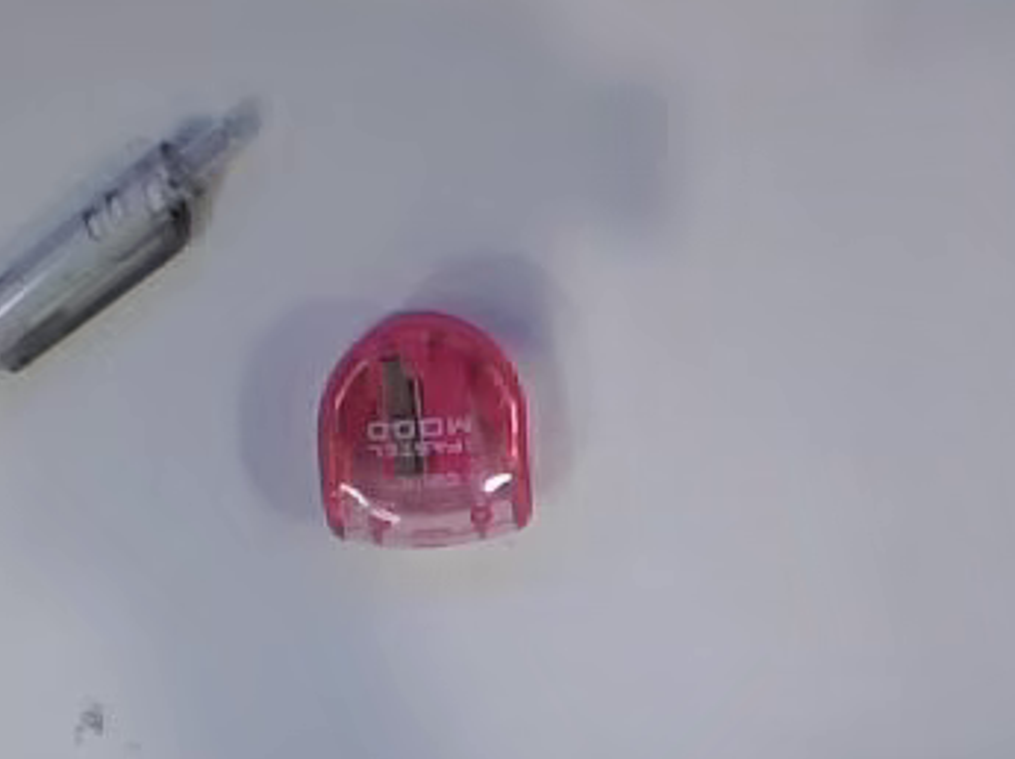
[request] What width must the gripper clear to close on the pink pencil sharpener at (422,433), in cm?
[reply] 3.6 centimetres
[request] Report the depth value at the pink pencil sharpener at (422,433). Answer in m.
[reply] 0.243 metres
